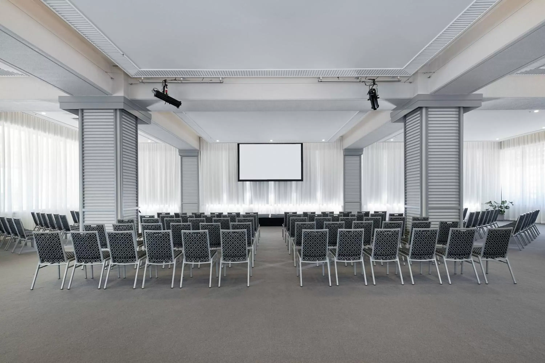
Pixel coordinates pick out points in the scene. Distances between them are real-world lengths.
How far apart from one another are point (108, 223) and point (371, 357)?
20.9ft

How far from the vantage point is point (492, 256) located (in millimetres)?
4781

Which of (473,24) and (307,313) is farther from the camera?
(473,24)

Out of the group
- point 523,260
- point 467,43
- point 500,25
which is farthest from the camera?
point 523,260

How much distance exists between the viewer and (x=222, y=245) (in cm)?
470

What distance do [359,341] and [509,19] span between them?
5.04 meters

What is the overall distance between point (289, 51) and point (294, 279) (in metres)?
4.07

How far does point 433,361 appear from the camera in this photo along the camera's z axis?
258 centimetres

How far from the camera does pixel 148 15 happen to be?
4.14 metres

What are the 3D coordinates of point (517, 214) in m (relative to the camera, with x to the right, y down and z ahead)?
(12.14, 1.64, 14.32)

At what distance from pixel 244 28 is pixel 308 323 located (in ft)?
14.0

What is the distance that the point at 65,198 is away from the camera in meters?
11.6

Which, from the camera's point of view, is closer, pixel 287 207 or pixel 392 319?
pixel 392 319

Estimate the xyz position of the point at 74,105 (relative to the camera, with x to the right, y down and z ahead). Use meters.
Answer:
(-4.60, -1.77, 6.71)

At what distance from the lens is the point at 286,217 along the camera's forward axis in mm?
9094

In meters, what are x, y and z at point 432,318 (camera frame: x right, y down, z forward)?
(1.88, 1.62, 3.41)

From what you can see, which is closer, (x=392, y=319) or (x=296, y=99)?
(x=392, y=319)

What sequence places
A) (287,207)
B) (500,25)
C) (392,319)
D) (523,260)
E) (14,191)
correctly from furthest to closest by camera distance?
(287,207) → (14,191) → (523,260) → (500,25) → (392,319)

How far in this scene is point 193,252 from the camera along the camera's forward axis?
466cm

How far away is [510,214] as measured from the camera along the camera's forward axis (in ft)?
48.1

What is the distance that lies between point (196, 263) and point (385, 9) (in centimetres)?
499

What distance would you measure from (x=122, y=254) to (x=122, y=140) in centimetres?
335

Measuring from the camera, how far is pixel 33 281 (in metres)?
4.55
